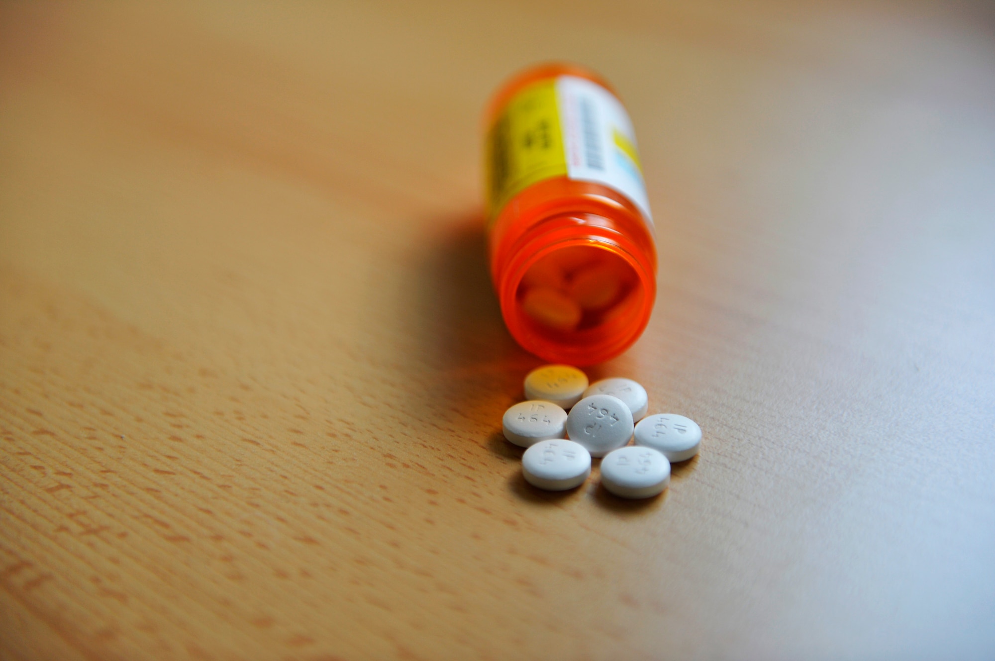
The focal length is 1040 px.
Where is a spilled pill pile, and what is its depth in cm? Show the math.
Position in the image: (596, 433)
Endpoints: (504, 413), (693, 455)
Size in the image = sqrt((693 - 504)**2 + (455 - 413)**2) = 194 px
Physical size ~ 3.2 cm
Distance from the camera = focal length * physical size / size in the image = 1040 * 3.2 / 194 = 17.2 cm
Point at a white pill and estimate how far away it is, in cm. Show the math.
Position in the image: (635, 472)
Endpoints: (601, 472), (669, 472)
Size in the image = 669 - 601 = 68 px
Physical size ~ 1.1 cm
Distance from the camera = focal length * physical size / size in the image = 1040 * 1.1 / 68 = 16.8 cm
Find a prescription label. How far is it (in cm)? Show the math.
Position in the image: (564, 141)
Endpoints: (488, 141), (634, 143)
Size in the image = sqrt((634 - 488)**2 + (143 - 141)**2) = 146 px
Physical size ~ 2.8 cm
Distance from the camera = focal length * physical size / size in the image = 1040 * 2.8 / 146 = 19.9 cm
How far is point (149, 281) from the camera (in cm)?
21.5
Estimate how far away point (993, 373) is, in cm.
18.5
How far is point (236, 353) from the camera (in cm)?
19.6
